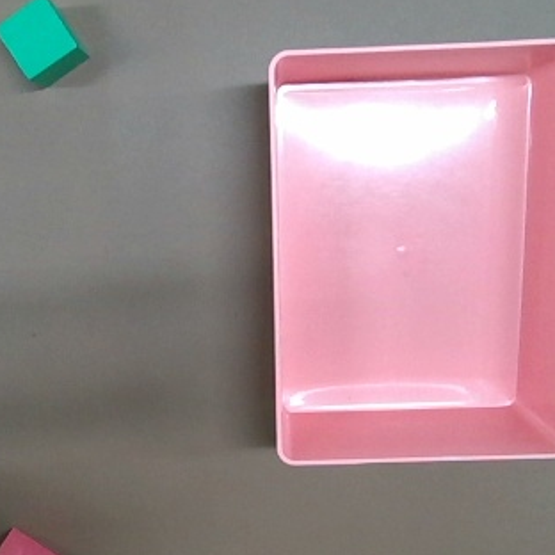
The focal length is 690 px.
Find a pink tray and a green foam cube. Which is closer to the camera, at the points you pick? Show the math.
Pink tray: at (436, 164), depth ≈ 60.3 cm
Green foam cube: at (36, 34), depth ≈ 54.7 cm
Comparison: 54.7 < 60.3
Closer: green foam cube
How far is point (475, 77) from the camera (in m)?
0.585
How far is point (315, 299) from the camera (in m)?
0.634
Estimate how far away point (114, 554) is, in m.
0.699
